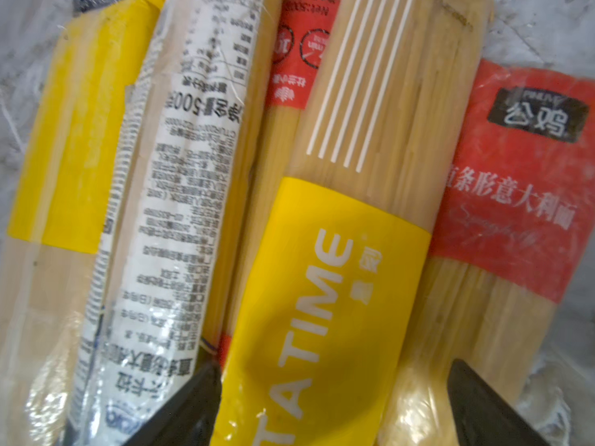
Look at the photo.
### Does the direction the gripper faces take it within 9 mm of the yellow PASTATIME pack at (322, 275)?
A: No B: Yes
A

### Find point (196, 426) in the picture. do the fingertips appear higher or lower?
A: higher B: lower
A

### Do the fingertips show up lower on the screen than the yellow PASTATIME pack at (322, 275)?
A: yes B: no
A

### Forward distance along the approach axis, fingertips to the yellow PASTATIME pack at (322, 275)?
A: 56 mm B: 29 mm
B

